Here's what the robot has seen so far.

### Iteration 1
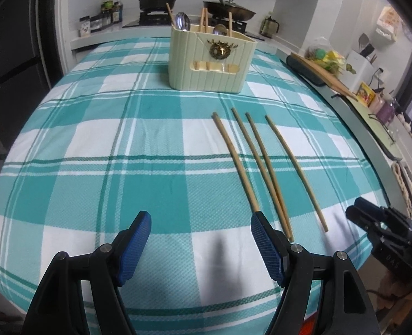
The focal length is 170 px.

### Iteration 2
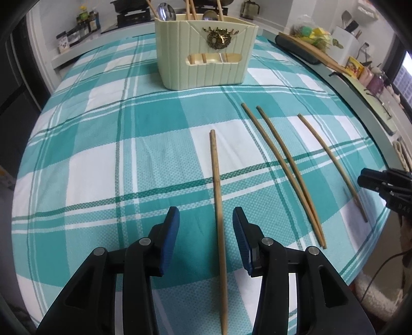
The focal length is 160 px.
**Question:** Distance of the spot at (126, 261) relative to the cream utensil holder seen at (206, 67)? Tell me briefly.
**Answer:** Straight line: 265 mm.

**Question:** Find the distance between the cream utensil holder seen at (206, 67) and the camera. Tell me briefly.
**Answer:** 217 mm or so.

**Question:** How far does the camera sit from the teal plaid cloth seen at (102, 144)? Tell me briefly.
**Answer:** Estimated at 180 mm.

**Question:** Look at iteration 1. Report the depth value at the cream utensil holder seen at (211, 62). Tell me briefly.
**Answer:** Approximately 274 mm.

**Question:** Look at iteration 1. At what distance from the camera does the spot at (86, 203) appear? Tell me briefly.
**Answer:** Around 153 mm.

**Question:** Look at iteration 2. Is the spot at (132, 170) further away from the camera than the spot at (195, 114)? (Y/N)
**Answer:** N

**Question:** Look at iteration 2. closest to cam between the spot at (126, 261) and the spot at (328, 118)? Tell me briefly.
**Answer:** The nearer one is the spot at (126, 261).

